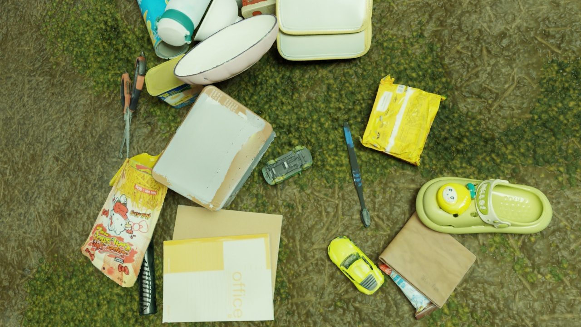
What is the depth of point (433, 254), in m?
0.628
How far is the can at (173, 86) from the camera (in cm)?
79.6
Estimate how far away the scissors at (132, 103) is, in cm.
81.0
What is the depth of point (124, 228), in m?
0.715
